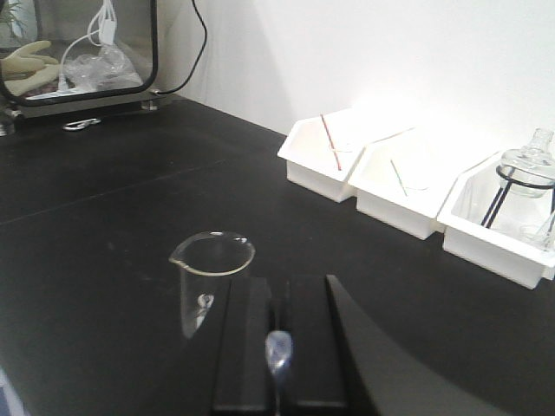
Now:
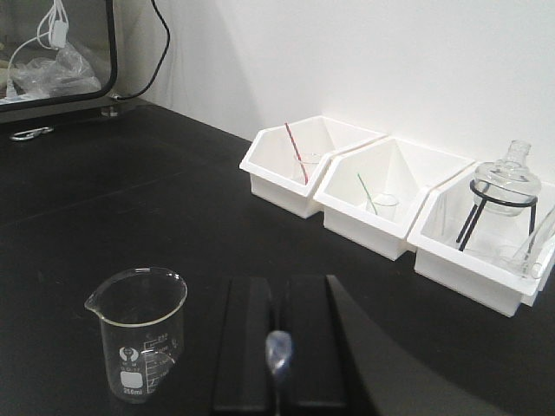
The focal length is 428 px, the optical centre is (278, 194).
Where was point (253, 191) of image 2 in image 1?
[289, 178]
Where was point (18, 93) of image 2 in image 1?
[69, 86]
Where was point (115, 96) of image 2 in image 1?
[156, 91]
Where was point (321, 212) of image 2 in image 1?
[354, 197]
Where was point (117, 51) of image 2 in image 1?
[158, 48]
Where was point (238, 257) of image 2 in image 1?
[281, 234]
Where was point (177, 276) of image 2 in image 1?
[244, 240]
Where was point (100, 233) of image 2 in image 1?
[156, 211]
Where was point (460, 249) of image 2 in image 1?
[487, 227]
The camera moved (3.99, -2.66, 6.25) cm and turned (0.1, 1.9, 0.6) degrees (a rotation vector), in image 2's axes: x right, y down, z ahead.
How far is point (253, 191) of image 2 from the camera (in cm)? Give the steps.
Match in image 1: (289, 178)
Lens distortion: small
With the camera's turn undone = (289, 178) rotated by (-0.1, -1.9, -0.6) degrees = (275, 179)
Parallax in x = 275 - 253 = 22 px
Pixels from centre = 275 - 278 = -3 px
Depth = (focal length · move right - pixels from centre · move ahead) / parallax = (428 · 3.99 - (-3) · 6.25) / 22 = (1707.72 - (-18.75)) / 22 = 1726.47 / 22 = 78.5 cm
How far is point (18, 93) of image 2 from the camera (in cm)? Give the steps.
Match in image 1: (69, 86)
Lens distortion: small
With the camera's turn undone = (69, 86) rotated by (-0.1, -1.9, -0.6) degrees = (50, 87)
Parallax in x = 50 - 18 = 32 px
Pixels from centre = 50 - 278 = -228 px
Depth = (focal length · move right - pixels from centre · move ahead) / parallax = (428 · 3.99 - (-228) · 6.25) / 32 = (1707.72 - (-1425)) / 32 = 3132.72 / 32 = 97.9 cm
